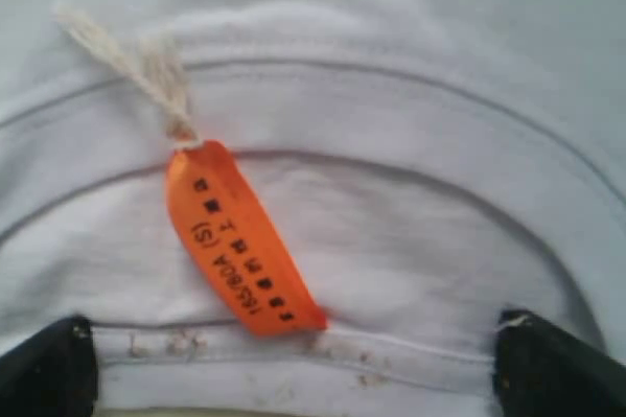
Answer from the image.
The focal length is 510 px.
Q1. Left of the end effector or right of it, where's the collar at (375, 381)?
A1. Right.

